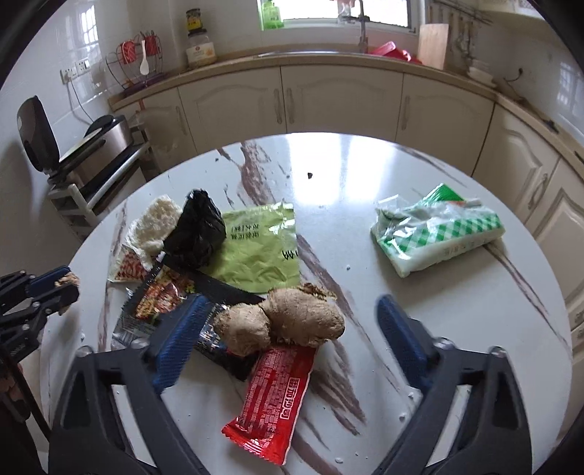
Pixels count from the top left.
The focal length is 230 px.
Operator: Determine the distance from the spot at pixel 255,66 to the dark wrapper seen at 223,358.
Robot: 78.7 centimeters
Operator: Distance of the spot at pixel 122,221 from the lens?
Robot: 20.0 centimeters
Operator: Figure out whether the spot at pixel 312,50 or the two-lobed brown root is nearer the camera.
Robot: the two-lobed brown root
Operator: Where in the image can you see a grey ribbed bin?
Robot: no grey ribbed bin in view
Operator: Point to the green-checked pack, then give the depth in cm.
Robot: 438,230, 13.5 centimeters
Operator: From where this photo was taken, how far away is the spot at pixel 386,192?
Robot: 19.3 centimeters
